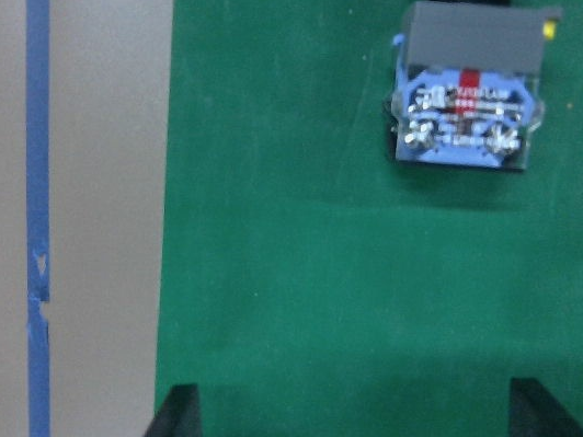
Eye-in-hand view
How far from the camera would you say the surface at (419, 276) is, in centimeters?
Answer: about 17.1 cm
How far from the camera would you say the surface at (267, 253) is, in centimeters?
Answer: about 17.4 cm
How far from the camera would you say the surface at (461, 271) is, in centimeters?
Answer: about 17.0 cm
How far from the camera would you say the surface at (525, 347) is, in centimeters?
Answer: about 17.1 cm
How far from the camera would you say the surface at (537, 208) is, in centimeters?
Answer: about 16.5 cm
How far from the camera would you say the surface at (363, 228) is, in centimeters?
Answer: about 17.0 cm
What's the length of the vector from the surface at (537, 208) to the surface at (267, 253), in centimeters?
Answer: about 9.1 cm
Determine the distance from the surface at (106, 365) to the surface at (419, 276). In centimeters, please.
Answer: about 15.0 cm
